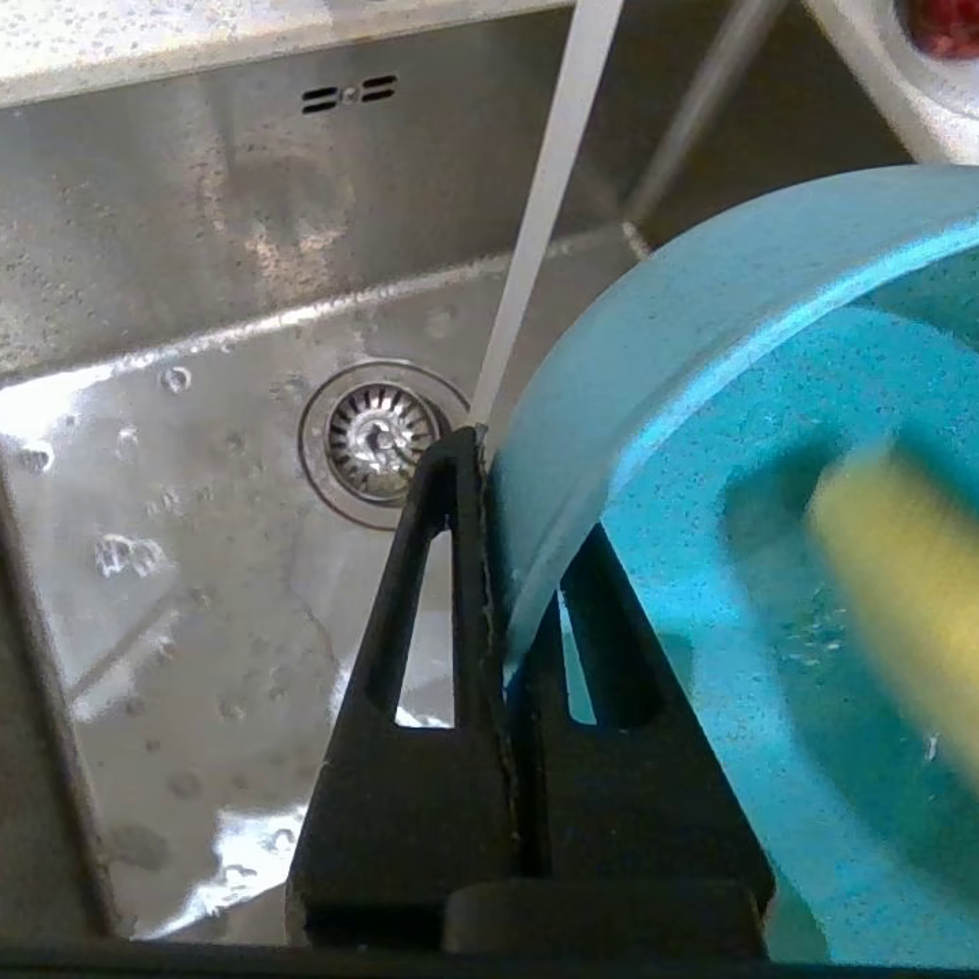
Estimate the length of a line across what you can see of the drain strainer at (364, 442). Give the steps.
True span ≈ 10.9 cm
Opposite edges: (326, 502), (414, 367)
Span in pixels = √((414 - 326)² + (502 - 367)²) = 161 px
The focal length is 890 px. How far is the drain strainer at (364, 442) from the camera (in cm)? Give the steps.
Depth = focal length · true span / span in pixels = 890 · 10.9 / 161 = 60.3 cm
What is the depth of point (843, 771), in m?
0.184
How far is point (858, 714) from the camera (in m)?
0.184
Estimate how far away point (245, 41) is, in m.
0.390
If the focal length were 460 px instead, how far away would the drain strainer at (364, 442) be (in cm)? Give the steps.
Depth = focal length · true span / span in pixels = 460 · 10.9 / 161 = 31.1 cm
